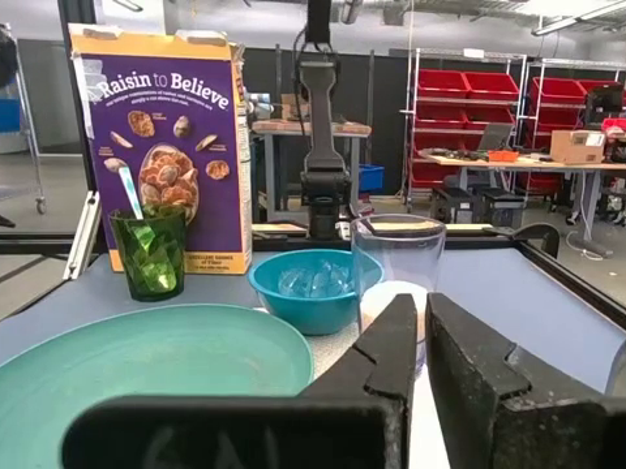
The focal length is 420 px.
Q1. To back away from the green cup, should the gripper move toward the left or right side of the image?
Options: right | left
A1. right

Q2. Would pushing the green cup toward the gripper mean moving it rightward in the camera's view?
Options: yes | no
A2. yes

